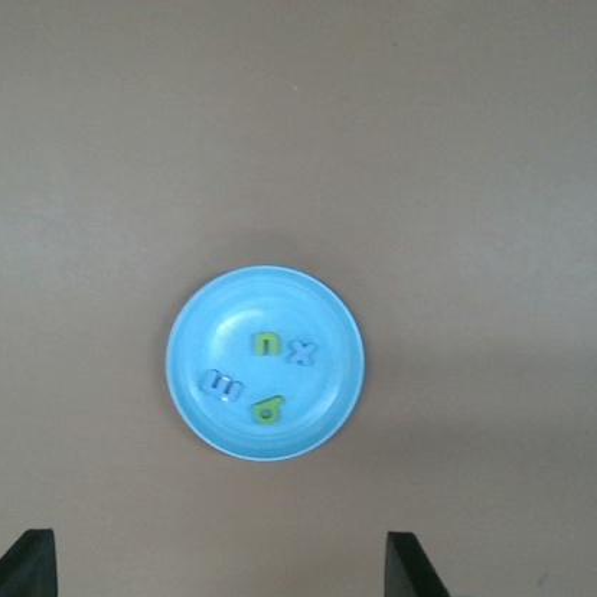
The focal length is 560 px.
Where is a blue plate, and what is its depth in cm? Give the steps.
Location: (266, 345)
Endpoints: (166, 364), (364, 364)
Size in pixels = 364 - 166 = 198 px
Physical size ≈ 20.1 cm
Distance from the camera = focal length * physical size / size in pixels = 560 * 20.1 / 198 = 56.8 cm
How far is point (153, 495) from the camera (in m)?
0.60
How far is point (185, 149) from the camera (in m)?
0.57
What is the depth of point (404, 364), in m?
0.60
